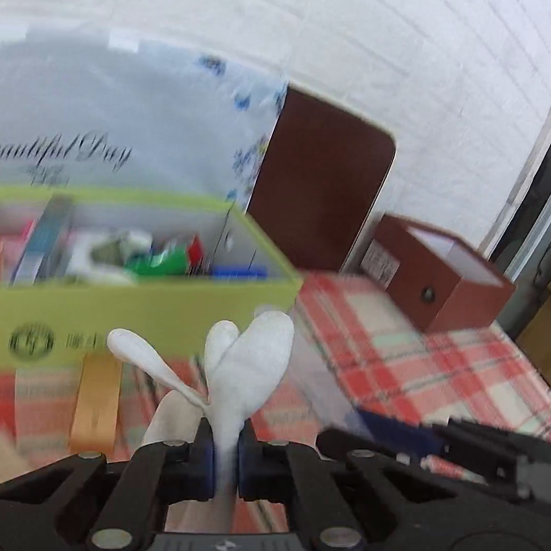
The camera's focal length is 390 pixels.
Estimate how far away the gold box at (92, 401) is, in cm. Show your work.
Real span ≈ 3.1 cm
Opposite edges: (76, 399), (119, 405)
Span in the image = √((119 − 76)² + (405 − 399)²) = 43 px
Depth = focal length × real span ÷ span in the image = 390 × 3.1 ÷ 43 = 28.1 cm
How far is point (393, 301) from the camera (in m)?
0.57
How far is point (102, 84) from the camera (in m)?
0.29
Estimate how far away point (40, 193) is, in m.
0.33
